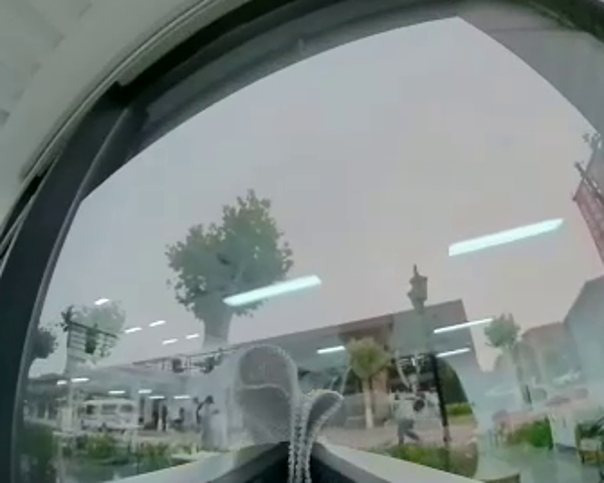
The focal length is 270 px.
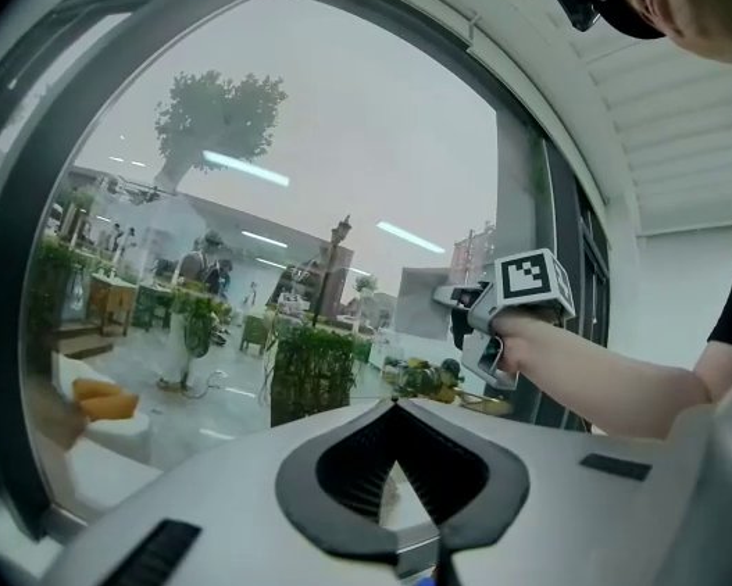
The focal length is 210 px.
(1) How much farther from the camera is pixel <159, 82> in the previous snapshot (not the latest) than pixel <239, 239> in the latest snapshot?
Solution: 600 mm
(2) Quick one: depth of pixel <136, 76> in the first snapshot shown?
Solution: 1105 mm
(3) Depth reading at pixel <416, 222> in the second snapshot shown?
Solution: 677 mm
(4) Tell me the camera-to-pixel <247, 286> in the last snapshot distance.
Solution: 542 mm
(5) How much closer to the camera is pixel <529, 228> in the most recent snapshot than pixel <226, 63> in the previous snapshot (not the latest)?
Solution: 200 mm
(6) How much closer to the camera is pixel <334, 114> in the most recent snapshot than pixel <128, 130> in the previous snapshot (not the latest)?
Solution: 521 mm
